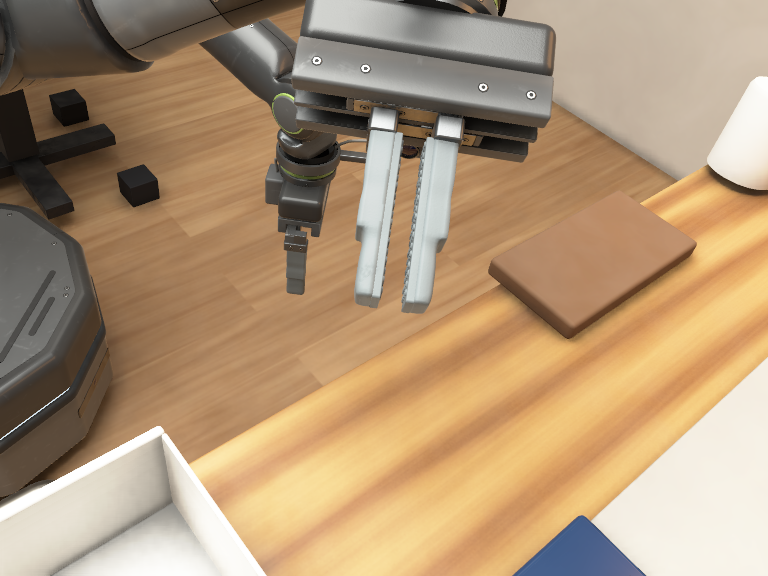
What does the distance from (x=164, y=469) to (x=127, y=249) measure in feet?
4.348

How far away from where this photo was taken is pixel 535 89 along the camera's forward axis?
0.303m

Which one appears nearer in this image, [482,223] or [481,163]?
[482,223]

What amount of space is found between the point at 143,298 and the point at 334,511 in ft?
3.903

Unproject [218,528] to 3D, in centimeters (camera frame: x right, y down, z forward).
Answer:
(-7.8, 11.4, 33.7)

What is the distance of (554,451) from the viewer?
47.9 centimetres

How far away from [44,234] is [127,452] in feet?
3.365

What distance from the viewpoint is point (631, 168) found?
210.4 centimetres

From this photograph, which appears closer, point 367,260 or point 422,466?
point 367,260

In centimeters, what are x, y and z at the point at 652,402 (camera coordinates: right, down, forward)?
(19.6, 8.4, 52.0)

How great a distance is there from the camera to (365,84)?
0.979ft

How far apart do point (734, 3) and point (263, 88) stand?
154.7cm

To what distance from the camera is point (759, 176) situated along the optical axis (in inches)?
27.97

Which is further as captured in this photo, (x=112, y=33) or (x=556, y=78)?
(x=556, y=78)

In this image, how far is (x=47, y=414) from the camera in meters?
1.109

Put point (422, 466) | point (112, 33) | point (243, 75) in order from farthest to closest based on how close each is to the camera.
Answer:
point (243, 75) → point (422, 466) → point (112, 33)

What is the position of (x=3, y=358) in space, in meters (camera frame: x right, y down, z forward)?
(-0.563, 0.104, 1.053)

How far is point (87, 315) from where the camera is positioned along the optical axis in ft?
3.791

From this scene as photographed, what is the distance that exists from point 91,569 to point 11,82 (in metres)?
0.280

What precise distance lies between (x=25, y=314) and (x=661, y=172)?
1.747 metres

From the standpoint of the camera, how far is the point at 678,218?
26.87 inches

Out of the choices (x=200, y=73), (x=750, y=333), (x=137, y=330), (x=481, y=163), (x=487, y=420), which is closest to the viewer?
(x=487, y=420)

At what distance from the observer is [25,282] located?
116.1 centimetres
